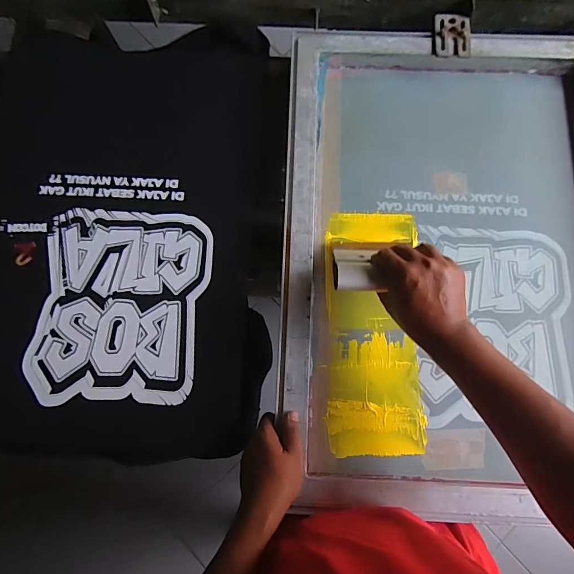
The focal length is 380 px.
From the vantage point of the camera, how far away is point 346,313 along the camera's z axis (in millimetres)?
504

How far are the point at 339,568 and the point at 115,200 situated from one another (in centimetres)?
53.2

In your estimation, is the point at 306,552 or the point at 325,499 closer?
the point at 306,552

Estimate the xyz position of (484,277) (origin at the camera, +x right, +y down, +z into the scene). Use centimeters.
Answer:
(26.8, -0.9, 51.8)

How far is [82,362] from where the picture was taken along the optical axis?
0.480 m

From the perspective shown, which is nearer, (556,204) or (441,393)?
(441,393)

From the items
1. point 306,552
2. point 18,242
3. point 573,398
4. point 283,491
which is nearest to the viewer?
point 306,552

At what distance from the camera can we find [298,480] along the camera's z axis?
392 millimetres

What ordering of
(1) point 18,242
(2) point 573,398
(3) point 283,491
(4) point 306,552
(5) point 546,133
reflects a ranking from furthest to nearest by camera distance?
(5) point 546,133, (1) point 18,242, (2) point 573,398, (3) point 283,491, (4) point 306,552

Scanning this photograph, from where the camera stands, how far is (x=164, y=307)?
1.658ft

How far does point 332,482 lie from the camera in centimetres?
42.2

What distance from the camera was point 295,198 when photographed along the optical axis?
531 millimetres

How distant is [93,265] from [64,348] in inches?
4.75

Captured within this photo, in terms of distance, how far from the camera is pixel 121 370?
477 mm

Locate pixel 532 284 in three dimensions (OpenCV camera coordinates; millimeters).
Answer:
(331, 1, 514)

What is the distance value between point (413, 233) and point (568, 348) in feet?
0.815

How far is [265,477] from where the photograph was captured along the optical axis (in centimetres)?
38.2

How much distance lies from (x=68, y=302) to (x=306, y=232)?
1.101 feet

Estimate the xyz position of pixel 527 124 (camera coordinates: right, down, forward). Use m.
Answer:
(0.354, -0.233, 0.594)

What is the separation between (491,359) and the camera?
1.177 feet

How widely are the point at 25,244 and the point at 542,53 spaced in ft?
2.587

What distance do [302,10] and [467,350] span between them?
0.580 meters
